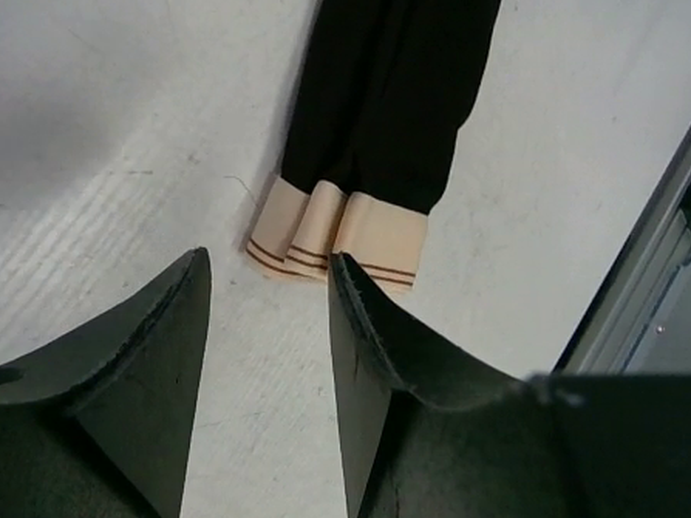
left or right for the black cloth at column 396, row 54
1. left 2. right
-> 2
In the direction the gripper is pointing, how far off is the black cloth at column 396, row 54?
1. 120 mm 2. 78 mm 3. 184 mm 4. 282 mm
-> 1
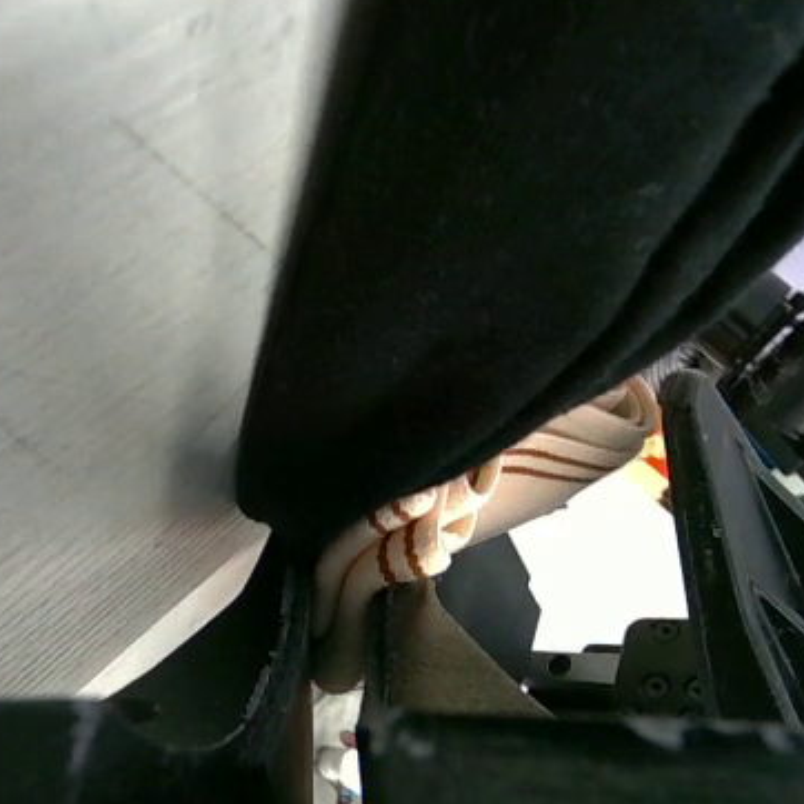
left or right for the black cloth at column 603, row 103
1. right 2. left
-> 1
